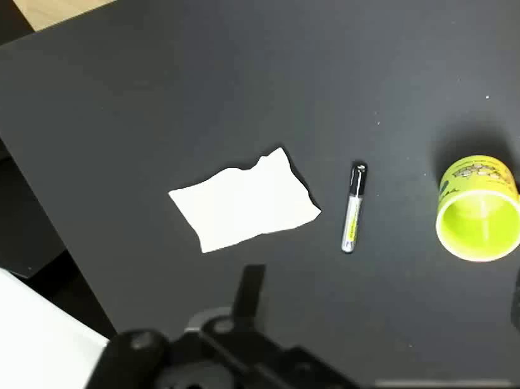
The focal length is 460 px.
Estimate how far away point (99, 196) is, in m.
0.709
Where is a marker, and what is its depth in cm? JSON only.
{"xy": [359, 167], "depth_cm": 57.7}
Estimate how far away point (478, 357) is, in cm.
69.7
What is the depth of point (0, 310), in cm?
107.5
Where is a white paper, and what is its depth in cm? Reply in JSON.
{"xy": [250, 203], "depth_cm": 64.8}
